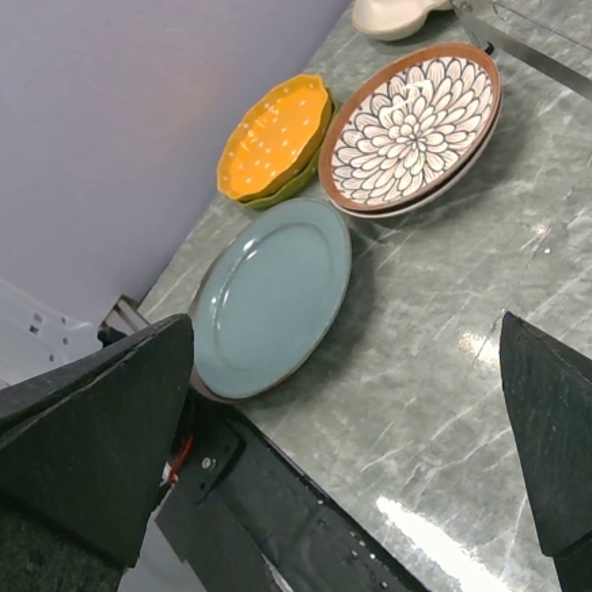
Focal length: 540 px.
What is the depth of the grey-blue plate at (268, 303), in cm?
53.8
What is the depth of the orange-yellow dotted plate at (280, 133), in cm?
69.2
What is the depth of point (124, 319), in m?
0.748
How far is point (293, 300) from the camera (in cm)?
53.5
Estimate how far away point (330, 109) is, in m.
0.645
